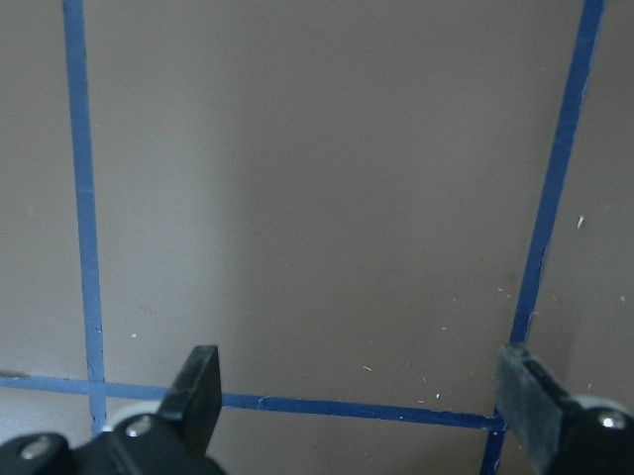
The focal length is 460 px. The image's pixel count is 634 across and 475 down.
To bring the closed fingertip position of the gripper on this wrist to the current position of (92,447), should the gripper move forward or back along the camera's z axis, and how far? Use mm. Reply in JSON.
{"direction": "back", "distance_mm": 59}

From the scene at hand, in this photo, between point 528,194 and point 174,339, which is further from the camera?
point 174,339

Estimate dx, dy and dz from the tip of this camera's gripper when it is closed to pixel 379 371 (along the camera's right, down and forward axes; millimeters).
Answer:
(20, 39, 107)

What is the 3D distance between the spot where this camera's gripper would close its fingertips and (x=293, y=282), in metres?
0.099

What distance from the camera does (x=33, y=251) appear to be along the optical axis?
25.4cm

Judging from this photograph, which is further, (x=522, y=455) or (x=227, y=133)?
(x=522, y=455)

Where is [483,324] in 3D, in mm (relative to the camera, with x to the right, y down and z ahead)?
(88, 49, 256)

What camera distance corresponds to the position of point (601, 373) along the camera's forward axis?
26.2cm

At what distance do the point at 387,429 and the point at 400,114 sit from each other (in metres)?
0.182

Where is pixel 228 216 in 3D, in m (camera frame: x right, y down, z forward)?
(-0.051, -0.011, 0.245)

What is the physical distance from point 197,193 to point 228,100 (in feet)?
0.165

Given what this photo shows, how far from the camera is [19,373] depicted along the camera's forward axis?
0.275 metres

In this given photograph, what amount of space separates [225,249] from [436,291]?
0.382ft

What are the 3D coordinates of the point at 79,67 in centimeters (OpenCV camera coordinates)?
(-12.1, -8.3, 22.7)

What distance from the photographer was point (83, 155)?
0.239 m

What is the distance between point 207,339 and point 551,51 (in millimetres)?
232

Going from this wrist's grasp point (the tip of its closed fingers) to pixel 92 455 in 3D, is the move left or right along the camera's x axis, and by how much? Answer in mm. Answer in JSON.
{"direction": "left", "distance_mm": 60}

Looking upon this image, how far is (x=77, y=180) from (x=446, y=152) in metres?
0.191

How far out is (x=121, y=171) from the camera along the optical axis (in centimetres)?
24.0

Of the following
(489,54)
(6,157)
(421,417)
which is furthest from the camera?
(421,417)

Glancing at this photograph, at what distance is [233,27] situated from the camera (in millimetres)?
220

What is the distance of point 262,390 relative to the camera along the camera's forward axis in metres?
0.272

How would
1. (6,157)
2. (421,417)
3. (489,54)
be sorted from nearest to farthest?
(489,54), (6,157), (421,417)

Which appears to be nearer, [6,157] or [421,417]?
[6,157]

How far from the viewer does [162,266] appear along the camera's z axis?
0.254 m

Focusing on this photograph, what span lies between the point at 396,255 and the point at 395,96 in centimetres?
8.2

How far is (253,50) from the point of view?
22.3 centimetres
